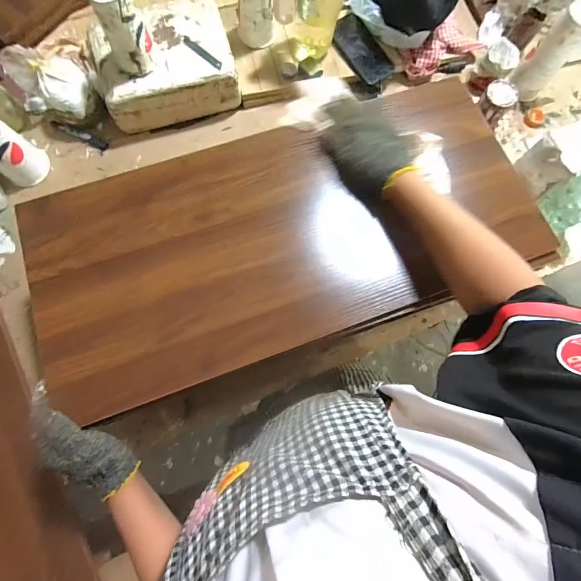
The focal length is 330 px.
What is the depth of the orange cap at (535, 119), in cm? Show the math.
Edges: (523, 117), (545, 117)
Actual span ~ 5.1 cm
Span in the image = 545 - 523 = 22 px
Distance = focal length * actual span / span in the image = 330 * 5.1 / 22 = 76.5 cm
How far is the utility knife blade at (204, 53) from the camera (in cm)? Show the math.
Edges: (183, 37), (221, 68)
Actual span ~ 9.5 cm
Span in the image = sqrt((221 - 183)**2 + (68 - 37)**2) = 49 px
Distance = focal length * actual span / span in the image = 330 * 9.5 / 49 = 64.0 cm
